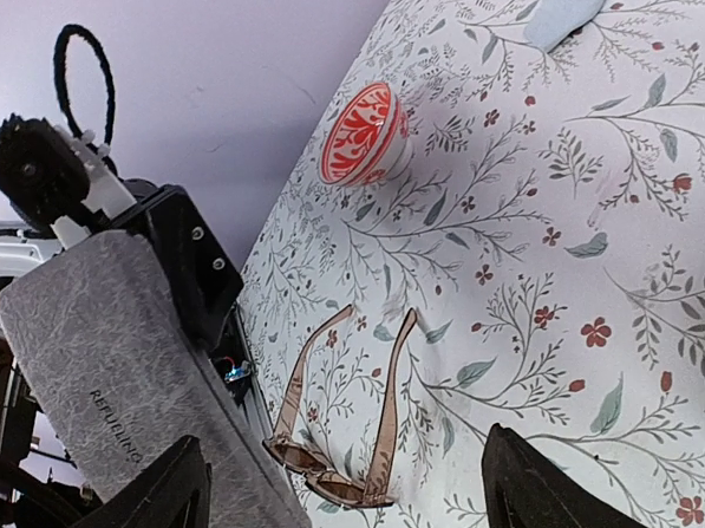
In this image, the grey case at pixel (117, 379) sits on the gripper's left.
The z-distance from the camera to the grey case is 12.0 cm.
